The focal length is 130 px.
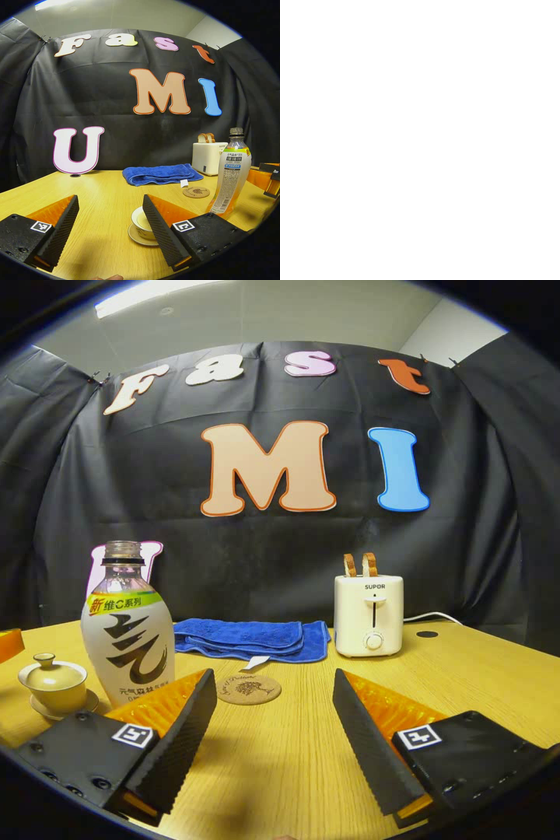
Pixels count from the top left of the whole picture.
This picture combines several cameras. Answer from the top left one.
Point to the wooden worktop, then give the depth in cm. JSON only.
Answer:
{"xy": [103, 186], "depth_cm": 40.0}

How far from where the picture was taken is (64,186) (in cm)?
35.3

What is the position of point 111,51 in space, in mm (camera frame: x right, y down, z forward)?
(-142, -683, 624)

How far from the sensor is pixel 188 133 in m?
0.69

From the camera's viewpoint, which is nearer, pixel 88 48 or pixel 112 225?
pixel 112 225

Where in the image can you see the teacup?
(141, 222)

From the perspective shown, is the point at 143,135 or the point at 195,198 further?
the point at 143,135

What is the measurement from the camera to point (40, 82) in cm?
51.0

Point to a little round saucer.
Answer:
(138, 238)

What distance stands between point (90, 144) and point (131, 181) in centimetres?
33.4

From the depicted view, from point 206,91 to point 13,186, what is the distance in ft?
4.41

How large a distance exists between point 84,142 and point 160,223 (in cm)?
64.3

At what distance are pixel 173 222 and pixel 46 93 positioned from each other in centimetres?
86.3

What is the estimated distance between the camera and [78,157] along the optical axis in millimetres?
624

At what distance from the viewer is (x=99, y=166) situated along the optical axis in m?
0.65

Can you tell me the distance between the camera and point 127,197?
32.4 cm

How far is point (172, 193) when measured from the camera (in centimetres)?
34.9

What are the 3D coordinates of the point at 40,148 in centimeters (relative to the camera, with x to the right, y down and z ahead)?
(-53.6, 5.1, 51.7)

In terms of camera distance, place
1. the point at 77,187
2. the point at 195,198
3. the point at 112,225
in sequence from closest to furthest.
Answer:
the point at 112,225 → the point at 195,198 → the point at 77,187

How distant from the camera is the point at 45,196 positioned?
0.24 m
